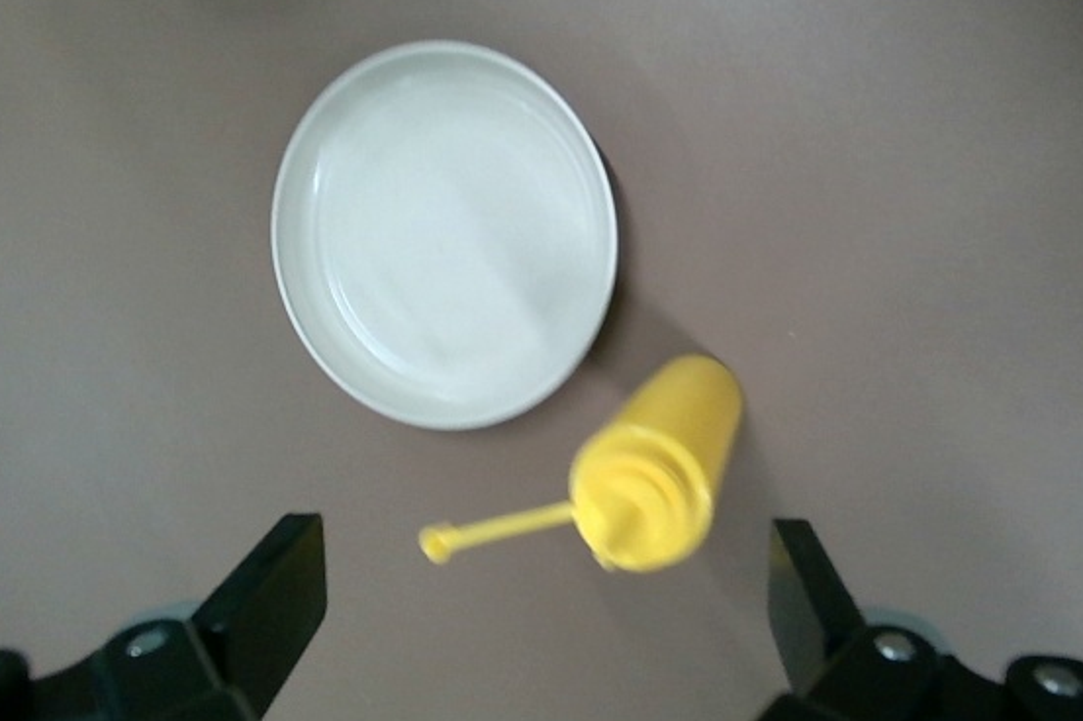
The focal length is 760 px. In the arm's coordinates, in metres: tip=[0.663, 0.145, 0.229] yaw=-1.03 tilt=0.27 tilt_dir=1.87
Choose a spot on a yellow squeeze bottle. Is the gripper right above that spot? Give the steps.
Yellow squeeze bottle: pixel (645, 477)
Spot straight below the gripper: (656, 407)
Error right in the image ≈ 0.004 m
Error up in the image ≈ -0.013 m
Image right, in the arm's axes = (cos(yaw), sin(yaw)) = (cos(-1.03), sin(-1.03)) = (0.515, -0.857)
Image up, in the arm's axes = (-sin(yaw), cos(yaw)) = (0.857, 0.515)
Move = error right × image right + error up × image up = 0.004 × (0.515, -0.857) + (-0.013) × (0.857, 0.515) = (-0.009, -0.010) m
Target = tip + move = (0.663, 0.145) + (-0.009, -0.010) = (0.654, 0.135) m
Length of the move = √((-0.009)² + (-0.010)²) = 0.013 m
Lined up (within 0.02 m)? 0.013 < 0.02, so yes
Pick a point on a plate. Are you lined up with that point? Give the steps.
Plate: pixel (445, 216)
Spot straight below the gripper: (656, 407)
Error right in the image ≈ -0.136 m
Error up in the image ≈ 0.072 m
Image right, in the arm's axes = (cos(yaw), sin(yaw)) = (cos(-1.03), sin(-1.03)) = (0.515, -0.857)
Image up, in the arm's axes = (-sin(yaw), cos(yaw)) = (0.857, 0.515)
Move = error right × image right + error up × image up = -0.136 × (0.515, -0.857) + 0.072 × (0.857, 0.515) = (-0.008, 0.154) m
Target = tip + move = (0.663, 0.145) + (-0.008, 0.154) = (0.655, 0.299) m
Length of the move = √((-0.008)² + 0.154²) = 0.154 m
Lined up (within 0.02 m)? 0.154 ≥ 0.02, so no
